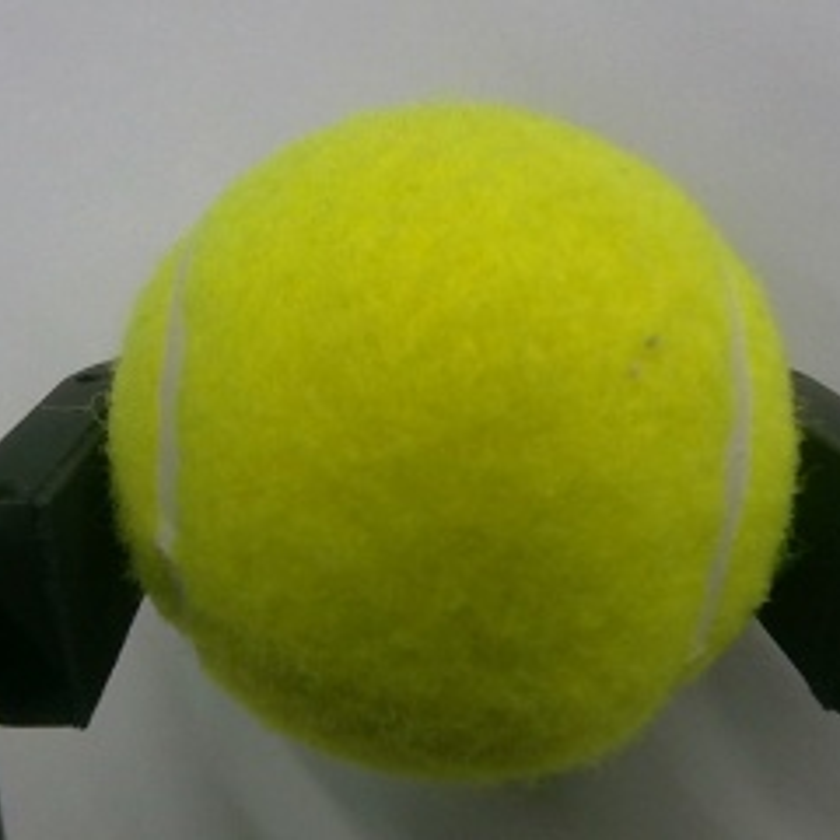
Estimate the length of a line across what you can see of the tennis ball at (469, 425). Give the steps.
True span ~ 6.2 cm
Edge pixels: (217, 678), (692, 203)
Apparent span = sqrt((692 - 217)**2 + (678 - 203)**2) = 672 px
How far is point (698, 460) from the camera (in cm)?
6.3
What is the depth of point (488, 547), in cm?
6.0
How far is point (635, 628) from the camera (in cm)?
6.3
